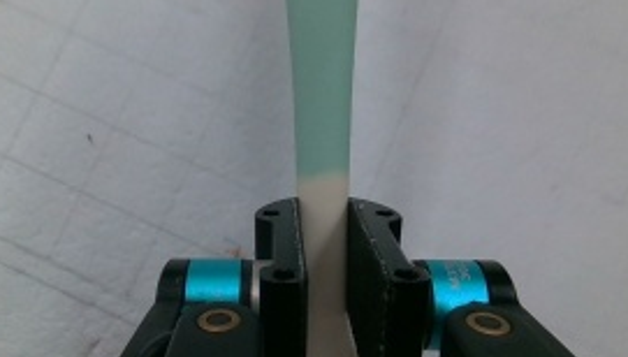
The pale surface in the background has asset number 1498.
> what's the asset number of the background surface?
The background surface's asset number is 1498.
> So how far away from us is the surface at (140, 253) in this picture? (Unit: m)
0.13 m
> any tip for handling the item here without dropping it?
Keep a firm, centered grip.
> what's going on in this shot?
A black gripper with blue metallic parts holds a long, flat green and off-white item above a pale surface with faint lines.
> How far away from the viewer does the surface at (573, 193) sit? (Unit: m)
0.14 m
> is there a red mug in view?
No, there's no red mug in view.
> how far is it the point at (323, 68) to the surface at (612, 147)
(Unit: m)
0.09 m
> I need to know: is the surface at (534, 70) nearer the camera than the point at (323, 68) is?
no
